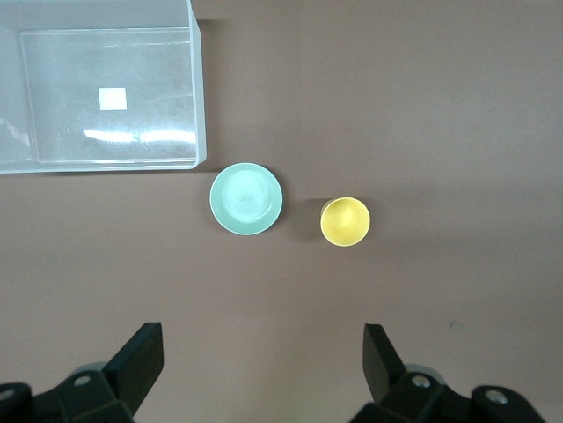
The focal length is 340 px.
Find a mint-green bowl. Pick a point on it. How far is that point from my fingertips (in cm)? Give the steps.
Where the fingertips would meet: at (262, 344), depth ≈ 16.4 cm
Mint-green bowl: at (244, 197), depth ≈ 60.1 cm
Ahead = object depth − fingertip depth = 60.1 − 16.4 = 43.7 cm
Right of the fingertips ≈ -5.9 cm
Down from the fingertips ≈ -9.3 cm
Straight-line distance = √(ahead² + right² + down²) = √(43.7² + (-5.9)² + (-9.3)²) = 45.1 cm
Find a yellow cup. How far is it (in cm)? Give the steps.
Location: (345, 216)
Edges: (320, 222), (369, 222)
Span in the image = 369 − 320 = 49 px
Real span ≈ 8.2 cm
Depth = focal length × real span / span in the image = 340 × 8.2 / 49 = 56.9 cm
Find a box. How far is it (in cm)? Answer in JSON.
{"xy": [102, 75], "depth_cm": 56.5}
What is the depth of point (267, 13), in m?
0.553
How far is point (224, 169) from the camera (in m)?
0.593
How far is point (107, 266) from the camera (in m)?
0.617
